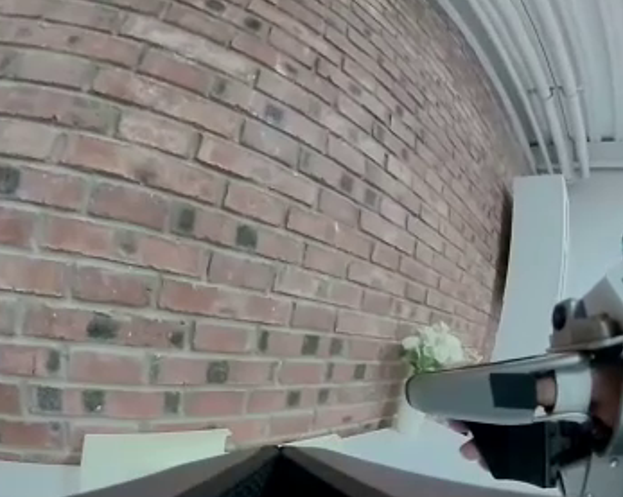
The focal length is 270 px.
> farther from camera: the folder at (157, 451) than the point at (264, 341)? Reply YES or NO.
NO
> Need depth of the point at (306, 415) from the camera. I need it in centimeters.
51.9 centimeters
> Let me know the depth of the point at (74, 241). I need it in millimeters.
293 millimeters
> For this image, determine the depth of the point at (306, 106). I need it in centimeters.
55.2 centimeters
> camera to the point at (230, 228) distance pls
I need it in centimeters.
43.9 centimeters
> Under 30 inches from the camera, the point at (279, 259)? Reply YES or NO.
YES
